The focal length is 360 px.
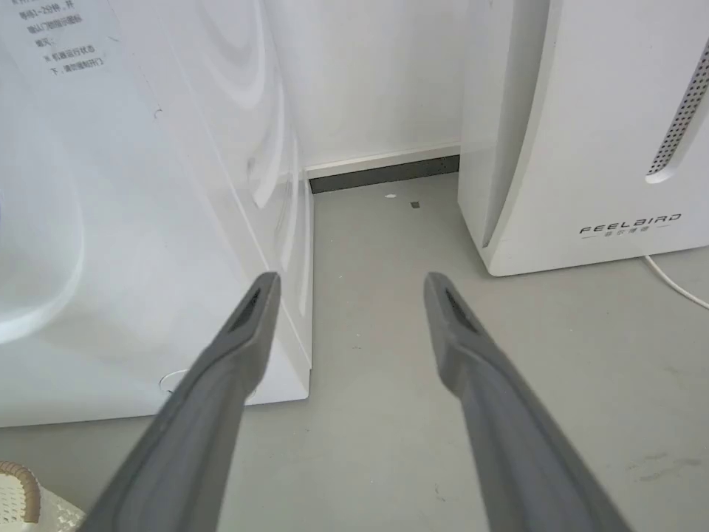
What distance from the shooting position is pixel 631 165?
438 mm

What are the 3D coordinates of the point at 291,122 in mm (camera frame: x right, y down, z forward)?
(-123, -281, 704)

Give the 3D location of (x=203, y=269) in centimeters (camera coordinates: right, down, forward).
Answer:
(-12.4, 0.3, 29.5)

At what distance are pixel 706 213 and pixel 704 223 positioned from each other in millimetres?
25

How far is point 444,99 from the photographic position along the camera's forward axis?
0.721 m

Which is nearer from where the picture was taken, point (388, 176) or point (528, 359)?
point (528, 359)

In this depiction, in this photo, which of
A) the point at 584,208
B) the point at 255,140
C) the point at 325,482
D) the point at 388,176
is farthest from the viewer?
the point at 388,176

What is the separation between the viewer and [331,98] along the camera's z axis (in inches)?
28.00

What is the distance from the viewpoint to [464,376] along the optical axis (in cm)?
8.3

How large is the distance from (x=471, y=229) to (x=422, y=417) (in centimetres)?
33.2

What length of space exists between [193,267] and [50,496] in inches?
12.85

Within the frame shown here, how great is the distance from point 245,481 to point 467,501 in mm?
269

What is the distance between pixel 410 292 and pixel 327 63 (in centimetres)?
44.5

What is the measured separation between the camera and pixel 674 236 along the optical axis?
0.547 meters

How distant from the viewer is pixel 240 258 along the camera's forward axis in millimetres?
301

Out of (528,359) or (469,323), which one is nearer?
(469,323)

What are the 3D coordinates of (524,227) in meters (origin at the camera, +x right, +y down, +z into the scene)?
(0.238, -0.055, 0.512)

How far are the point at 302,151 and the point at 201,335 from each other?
545mm

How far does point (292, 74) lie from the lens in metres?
0.672

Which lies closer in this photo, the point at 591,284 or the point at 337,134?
the point at 591,284

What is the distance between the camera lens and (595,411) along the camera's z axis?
17.93 inches

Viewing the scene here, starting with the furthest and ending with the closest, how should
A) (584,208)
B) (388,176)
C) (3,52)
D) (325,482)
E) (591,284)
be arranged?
(388,176), (591,284), (584,208), (325,482), (3,52)

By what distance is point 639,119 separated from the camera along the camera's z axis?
39.2cm
